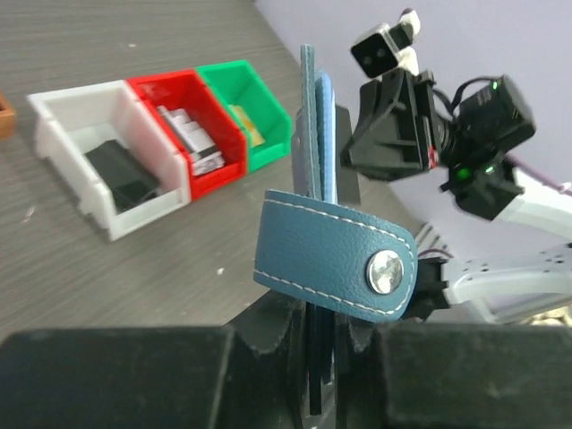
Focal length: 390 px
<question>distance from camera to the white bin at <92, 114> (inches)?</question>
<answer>20.5</answer>
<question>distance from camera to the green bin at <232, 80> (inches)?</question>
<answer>27.3</answer>
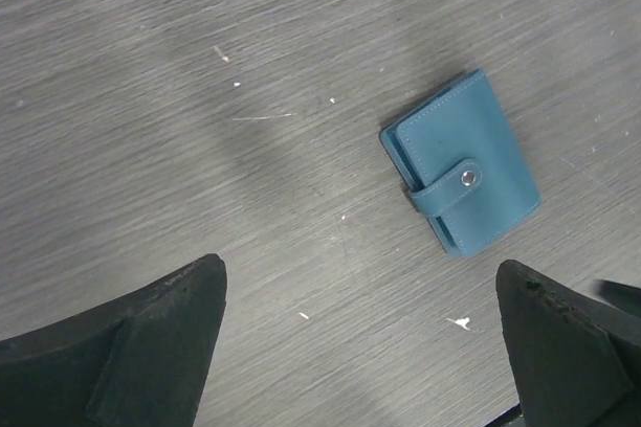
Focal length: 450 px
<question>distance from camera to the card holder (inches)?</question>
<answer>11.1</answer>
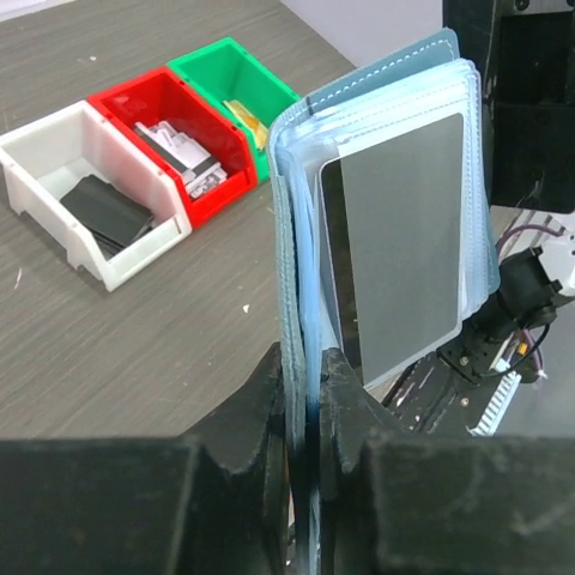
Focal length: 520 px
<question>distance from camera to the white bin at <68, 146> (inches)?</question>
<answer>23.2</answer>
